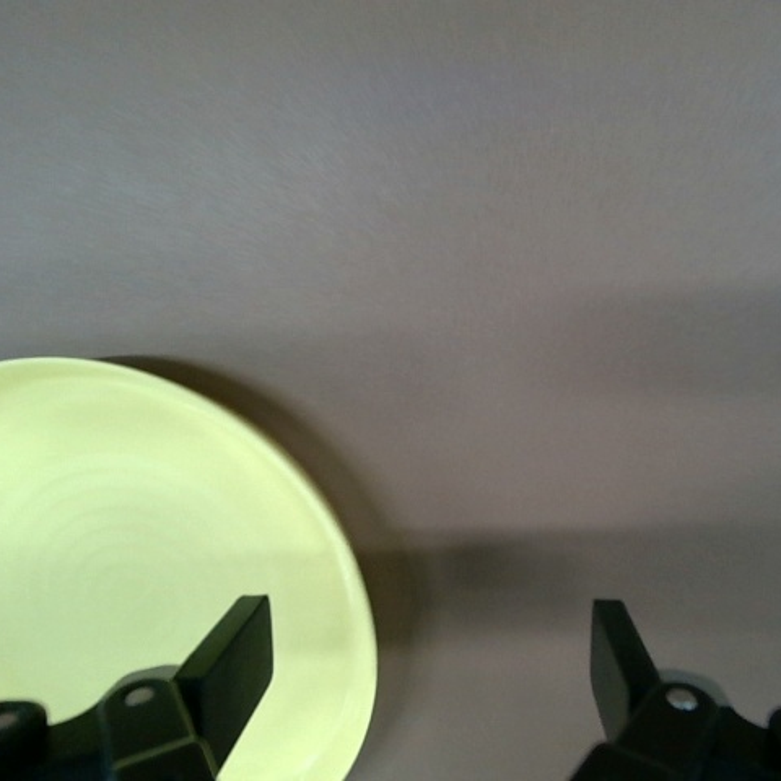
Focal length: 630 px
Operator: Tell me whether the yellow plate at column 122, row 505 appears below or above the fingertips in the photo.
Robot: Above.
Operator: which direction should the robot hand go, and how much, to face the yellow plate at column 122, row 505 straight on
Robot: Left by 107 millimeters, up by 17 millimeters.
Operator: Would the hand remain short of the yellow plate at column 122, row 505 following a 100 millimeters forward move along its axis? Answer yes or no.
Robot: No.
